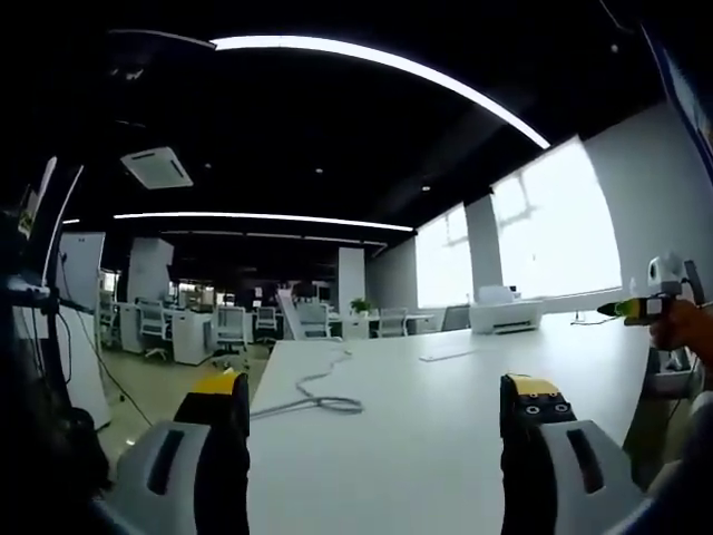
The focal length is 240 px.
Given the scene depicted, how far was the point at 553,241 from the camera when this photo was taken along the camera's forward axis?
2.188m

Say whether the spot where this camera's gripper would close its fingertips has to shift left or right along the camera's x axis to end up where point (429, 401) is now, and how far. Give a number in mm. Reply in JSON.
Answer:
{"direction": "right", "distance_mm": 102}

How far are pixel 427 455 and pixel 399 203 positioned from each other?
413.1 centimetres

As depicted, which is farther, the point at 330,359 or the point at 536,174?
the point at 536,174

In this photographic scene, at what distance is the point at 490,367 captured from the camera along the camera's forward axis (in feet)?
1.651

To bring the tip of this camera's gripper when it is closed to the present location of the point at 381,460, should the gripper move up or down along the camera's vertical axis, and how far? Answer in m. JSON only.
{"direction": "down", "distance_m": 0.144}

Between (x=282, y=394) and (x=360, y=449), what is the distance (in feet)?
0.741

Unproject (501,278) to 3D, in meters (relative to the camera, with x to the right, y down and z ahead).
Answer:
(1.844, 0.128, 2.913)

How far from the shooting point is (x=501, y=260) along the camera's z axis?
2.934 m

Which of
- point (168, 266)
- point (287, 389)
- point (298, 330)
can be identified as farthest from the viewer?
point (168, 266)

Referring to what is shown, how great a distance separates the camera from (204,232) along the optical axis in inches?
170.41

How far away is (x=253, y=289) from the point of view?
482.9 centimetres

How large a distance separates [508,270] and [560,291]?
0.882 meters

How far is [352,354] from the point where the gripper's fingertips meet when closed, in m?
0.709

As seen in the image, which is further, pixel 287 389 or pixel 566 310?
pixel 566 310

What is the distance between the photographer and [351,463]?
0.572 feet

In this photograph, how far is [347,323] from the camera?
3196mm

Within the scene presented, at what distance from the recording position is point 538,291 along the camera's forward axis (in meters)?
2.378

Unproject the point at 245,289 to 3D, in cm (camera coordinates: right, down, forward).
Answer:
(-278.9, 45.5, 472.2)

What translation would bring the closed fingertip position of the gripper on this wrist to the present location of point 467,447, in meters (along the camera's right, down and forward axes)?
(0.108, 0.143, 0.059)

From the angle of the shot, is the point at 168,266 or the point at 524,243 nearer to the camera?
the point at 524,243

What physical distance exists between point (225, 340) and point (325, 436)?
3315mm

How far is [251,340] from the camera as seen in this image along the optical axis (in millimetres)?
4724

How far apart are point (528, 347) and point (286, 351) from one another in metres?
0.876

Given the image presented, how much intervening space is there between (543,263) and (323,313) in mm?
2975

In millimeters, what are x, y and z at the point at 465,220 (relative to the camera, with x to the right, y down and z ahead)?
(1645, -844, 3766)

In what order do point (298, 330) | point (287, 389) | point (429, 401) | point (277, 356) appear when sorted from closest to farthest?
point (429, 401)
point (287, 389)
point (277, 356)
point (298, 330)
